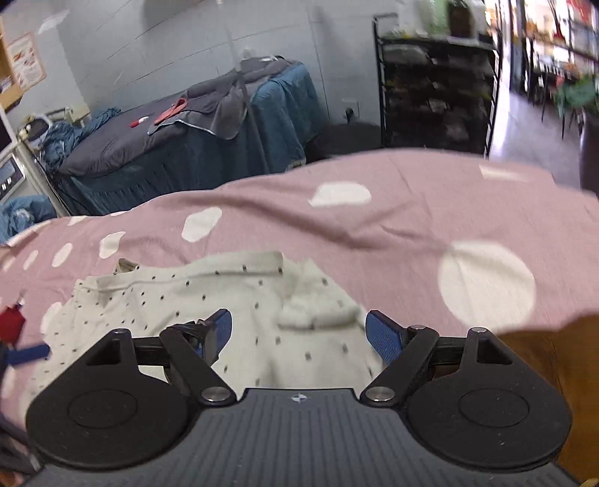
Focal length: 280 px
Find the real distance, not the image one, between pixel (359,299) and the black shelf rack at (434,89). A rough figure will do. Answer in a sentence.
It comes to 0.71 m.

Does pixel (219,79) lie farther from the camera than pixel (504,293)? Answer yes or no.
Yes

